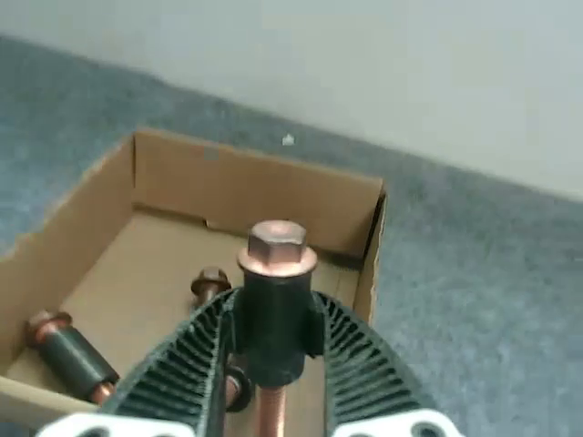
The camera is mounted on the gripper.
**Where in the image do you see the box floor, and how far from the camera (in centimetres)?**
(138,274), 23 cm

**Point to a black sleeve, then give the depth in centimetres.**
(274,338), 10 cm

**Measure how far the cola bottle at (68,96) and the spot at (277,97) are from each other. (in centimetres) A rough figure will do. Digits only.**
Not in view.

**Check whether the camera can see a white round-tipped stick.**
No.

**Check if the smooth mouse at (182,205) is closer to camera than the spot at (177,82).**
Can't see any smooth mouse.

